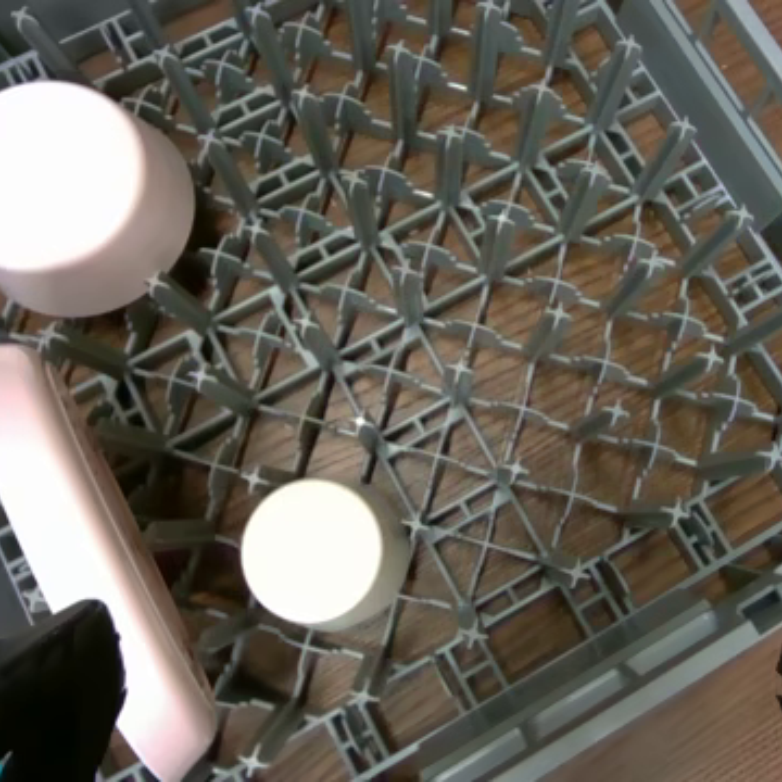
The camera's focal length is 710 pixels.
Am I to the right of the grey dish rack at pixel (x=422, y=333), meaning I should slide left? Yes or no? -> Yes.
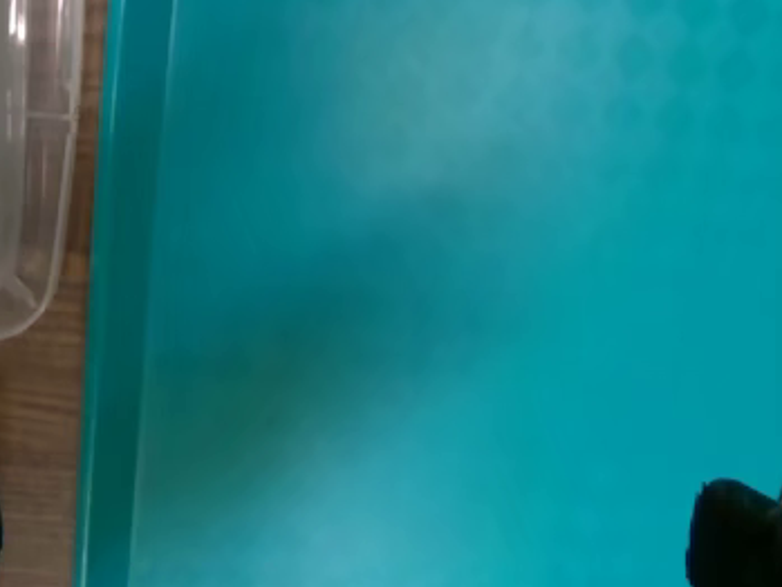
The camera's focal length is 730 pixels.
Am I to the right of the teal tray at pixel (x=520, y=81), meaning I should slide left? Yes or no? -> No.
